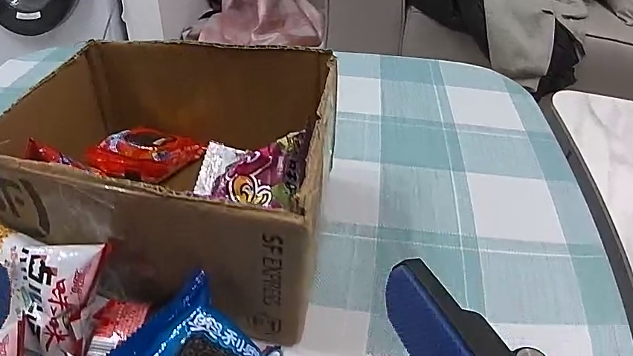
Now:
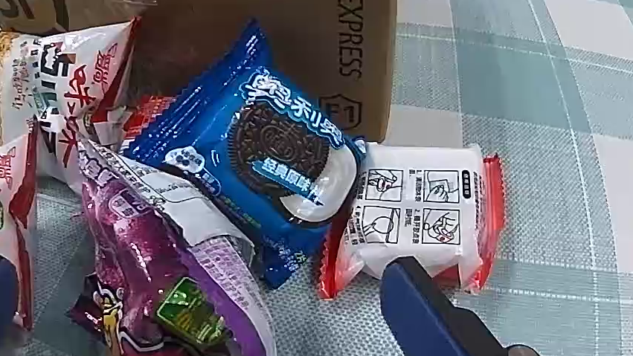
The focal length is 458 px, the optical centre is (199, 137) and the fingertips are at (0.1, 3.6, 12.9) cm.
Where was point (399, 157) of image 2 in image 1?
out of view
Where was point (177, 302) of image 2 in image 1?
out of view
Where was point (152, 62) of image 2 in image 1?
[117, 269]
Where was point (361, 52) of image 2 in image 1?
[280, 292]
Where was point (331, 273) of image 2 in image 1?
out of view
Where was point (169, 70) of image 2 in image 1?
[131, 277]
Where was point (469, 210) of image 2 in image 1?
out of view
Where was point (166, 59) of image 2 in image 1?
[128, 270]
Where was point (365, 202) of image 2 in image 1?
out of view
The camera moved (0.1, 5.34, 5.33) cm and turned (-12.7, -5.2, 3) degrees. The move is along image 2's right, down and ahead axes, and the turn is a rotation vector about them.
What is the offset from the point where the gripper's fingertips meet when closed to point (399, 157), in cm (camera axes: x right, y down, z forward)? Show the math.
In image 1: out of view, so can't triangulate
Estimated depth ~ 15.0 cm
Right of the camera ~ 7.0 cm
Down from the camera ~ 0.7 cm
From the fingertips = (right, down, depth) - fingertips = (7.0, 0.7, 15.0) - (0.1, 3.6, 12.9) = (6.9, -2.9, 2.1) cm
Between the fingers? no
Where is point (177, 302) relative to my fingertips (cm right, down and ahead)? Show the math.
In image 1: out of view, so can't triangulate
Estimated depth ~ 10.0 cm
Right of the camera ~ -0.5 cm
Down from the camera ~ 3.8 cm
From the fingertips = (right, down, depth) - fingertips = (-0.5, 3.8, 10.0) - (0.1, 3.6, 12.9) = (-0.6, 0.2, -2.9) cm
Between the fingers? maybe
